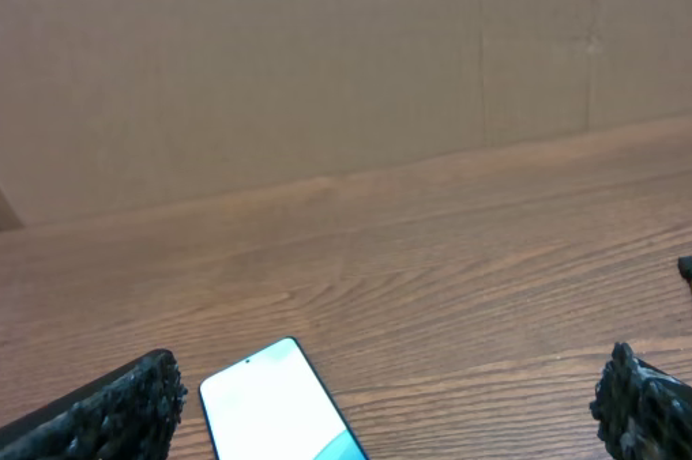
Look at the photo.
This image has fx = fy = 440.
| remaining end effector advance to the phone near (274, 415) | 0.127 m |
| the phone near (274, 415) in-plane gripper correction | 0.078 m to the left; 0.166 m down |
